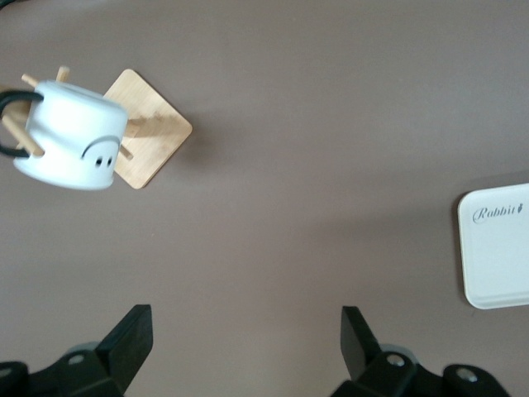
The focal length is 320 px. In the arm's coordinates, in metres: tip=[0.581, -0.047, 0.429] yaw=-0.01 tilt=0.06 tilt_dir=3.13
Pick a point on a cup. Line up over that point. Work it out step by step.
Cup: at (75, 137)
Going straight down, the gripper lands at: (276, 214)
Offset right in the image ~ -0.183 m
Offset up in the image ~ 0.116 m
Image right, in the arm's axes = (cos(yaw), sin(yaw)) = (cos(-0.01), sin(-0.01)) = (1.000, -0.010)
Image up, in the arm's axes = (-sin(yaw), cos(yaw)) = (0.010, 1.000)
Move = offset right * image right + offset up * image up = -0.183 * (1.000, -0.010) + 0.116 * (0.010, 1.000) = (-0.182, 0.118) m
Goal = tip + move = (0.581, -0.047) + (-0.182, 0.118) = (0.399, 0.071) m
Length of the move = sqrt((-0.182)**2 + 0.118**2) = 0.217 m
Lined up to begin with (within 0.02 m)? 0.217 >= 0.02, so no
